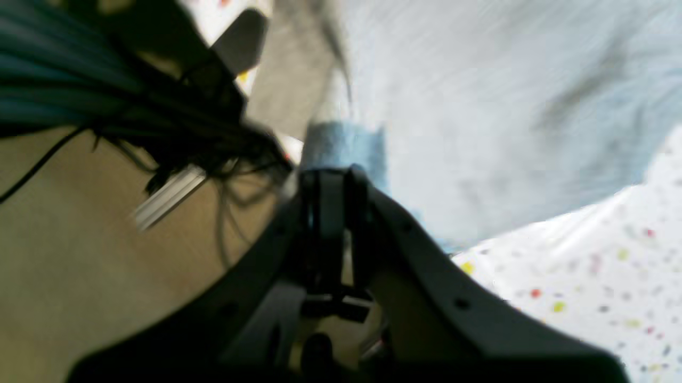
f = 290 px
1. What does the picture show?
A blurry view of a black gripper over pale, crumpled cloth on a white surface with colourful specks, with cables and a brownish floor to the left.
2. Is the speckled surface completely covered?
No, parts of it are visible around the cloth.
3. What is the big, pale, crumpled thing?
A piece of cloth, maybe a shirt
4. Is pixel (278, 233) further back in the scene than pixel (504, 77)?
No.
